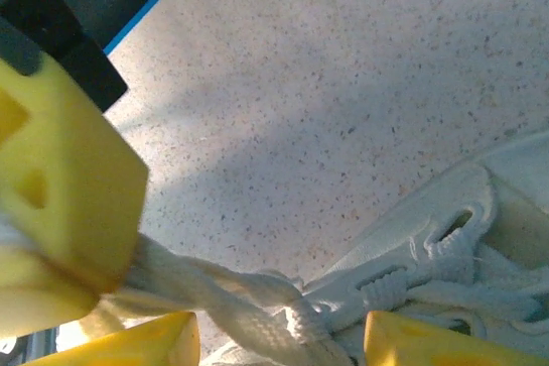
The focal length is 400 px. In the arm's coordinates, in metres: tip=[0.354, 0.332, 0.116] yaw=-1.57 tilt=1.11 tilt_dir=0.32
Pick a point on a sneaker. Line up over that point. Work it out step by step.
Sneaker: at (486, 254)
Where the gripper would land: (281, 332)
Gap right in the image ≈ 0.044 m
Gap up in the image ≈ 0.027 m
Image right, in the arm's axes = (cos(yaw), sin(yaw)) = (cos(-1.57), sin(-1.57)) = (0.001, -1.000)
Image up, in the arm's axes = (-sin(yaw), cos(yaw)) = (1.000, 0.001)
Move = gap right × image right + gap up × image up = 0.044 × (0.001, -1.000) + 0.027 × (1.000, 0.001) = (0.027, -0.044) m
Goal = tip + move = (0.354, 0.332) + (0.027, -0.044) = (0.381, 0.288) m
Length of the move = √(0.027² + (-0.044)²) = 0.052 m
Lined up to begin with (within 0.02 m)? 0.052 ≥ 0.02, so no
